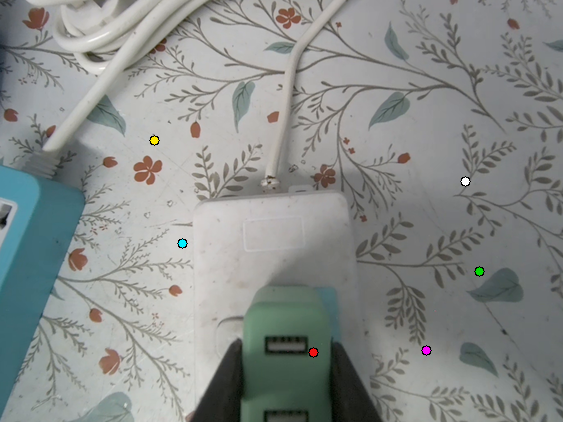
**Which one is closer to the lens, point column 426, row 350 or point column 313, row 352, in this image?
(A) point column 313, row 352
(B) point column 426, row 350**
A

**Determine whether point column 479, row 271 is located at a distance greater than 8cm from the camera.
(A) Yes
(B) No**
A

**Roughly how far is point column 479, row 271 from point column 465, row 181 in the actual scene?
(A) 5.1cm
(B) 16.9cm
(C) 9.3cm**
A

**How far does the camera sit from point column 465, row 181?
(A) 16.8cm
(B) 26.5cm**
A

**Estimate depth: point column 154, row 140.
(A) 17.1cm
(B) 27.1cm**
A

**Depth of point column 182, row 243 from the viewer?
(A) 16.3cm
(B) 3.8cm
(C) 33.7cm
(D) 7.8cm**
A

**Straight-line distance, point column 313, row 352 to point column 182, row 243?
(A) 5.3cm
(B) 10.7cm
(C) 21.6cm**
B

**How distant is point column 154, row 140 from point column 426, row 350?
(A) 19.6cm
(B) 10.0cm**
A

